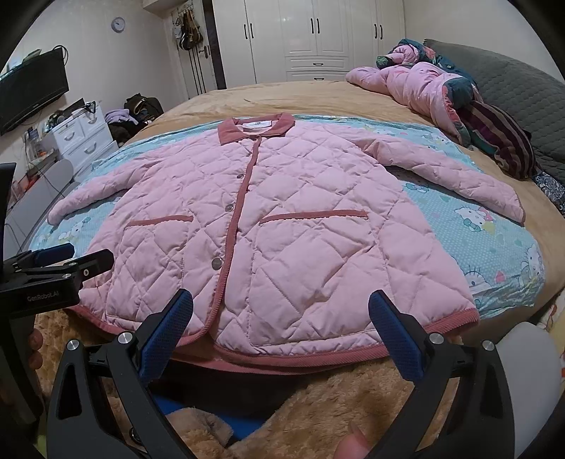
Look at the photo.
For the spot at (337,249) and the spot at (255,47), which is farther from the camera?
It's the spot at (255,47).
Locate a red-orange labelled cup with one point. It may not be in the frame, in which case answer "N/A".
N/A
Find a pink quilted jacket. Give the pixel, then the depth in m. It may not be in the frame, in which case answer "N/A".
(283,230), 0.266 m
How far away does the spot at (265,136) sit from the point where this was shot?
Roughly 0.533 m.
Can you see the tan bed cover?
Yes
